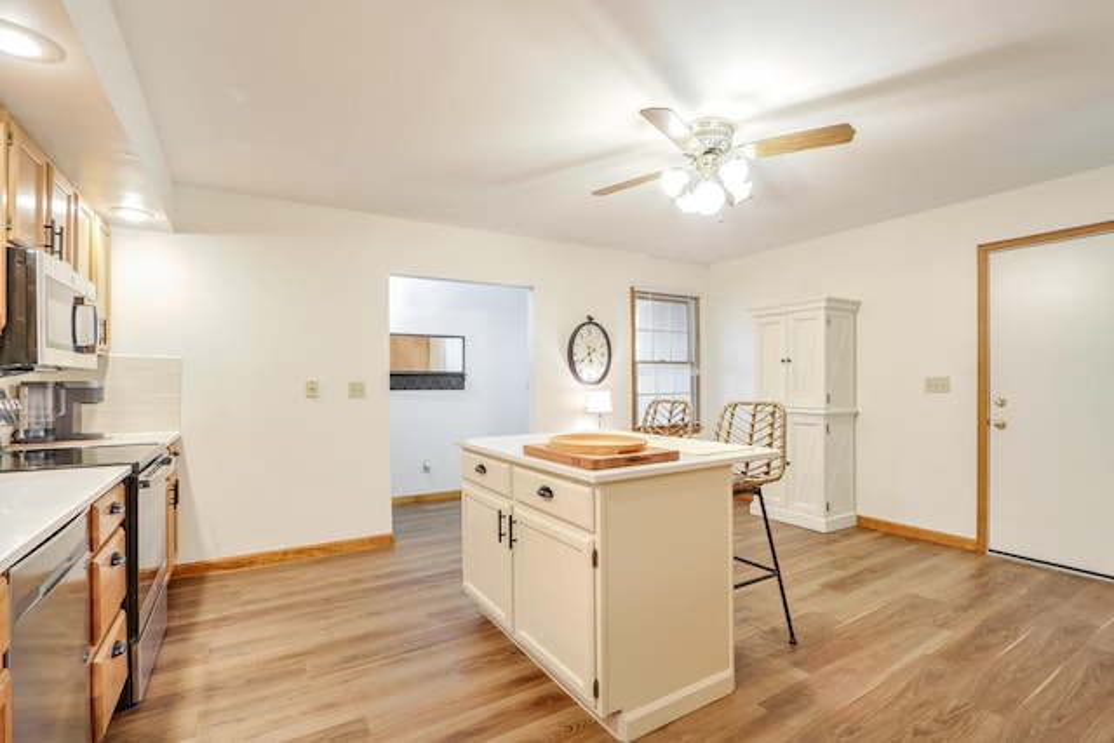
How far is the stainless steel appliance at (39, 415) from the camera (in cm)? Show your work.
Edges: (39, 381), (39, 442)
Physical span ≈ 29.8 cm
Span in pixels = 442 - 381 = 61 px
Focal length ≈ 530 px
Depth = focal length · physical span / span in pixels = 530 · 29.8 / 61 = 258.9 cm
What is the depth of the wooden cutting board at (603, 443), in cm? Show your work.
Edges: (548, 443), (646, 443)
Physical span ≈ 36.5 cm
Span in pixels = 646 - 548 = 98 px
Depth = focal length · physical span / span in pixels = 530 · 36.5 / 98 = 197.4 cm
